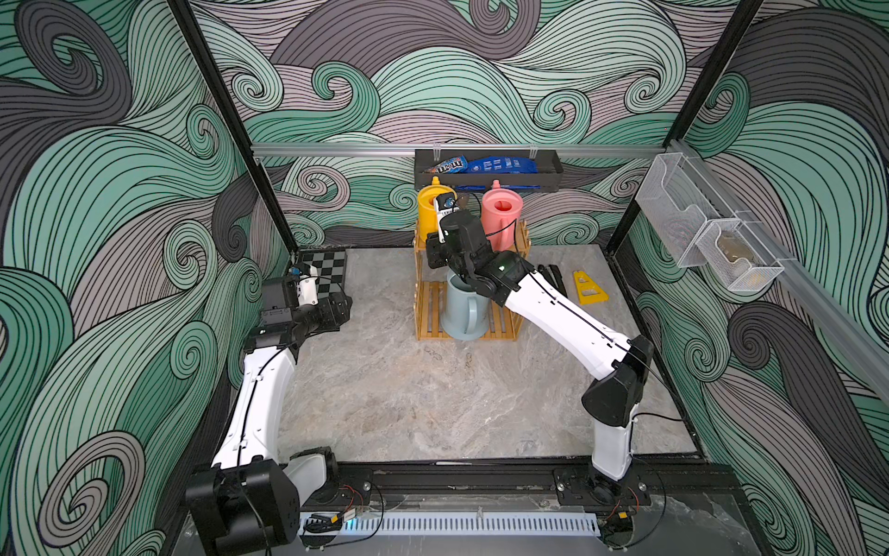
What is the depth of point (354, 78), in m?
0.85
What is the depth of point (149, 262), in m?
0.66
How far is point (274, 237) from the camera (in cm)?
116.9
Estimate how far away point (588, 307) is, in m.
1.08
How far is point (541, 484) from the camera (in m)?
0.76
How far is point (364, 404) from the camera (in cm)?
87.2
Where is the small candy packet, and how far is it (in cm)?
(455, 165), 93.4 cm
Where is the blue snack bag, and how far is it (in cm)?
(488, 165), 94.2 cm
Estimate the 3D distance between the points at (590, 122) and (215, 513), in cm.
110.6
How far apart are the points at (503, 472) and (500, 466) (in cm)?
1.4
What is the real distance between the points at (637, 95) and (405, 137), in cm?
62.2
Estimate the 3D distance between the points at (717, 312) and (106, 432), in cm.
128.0
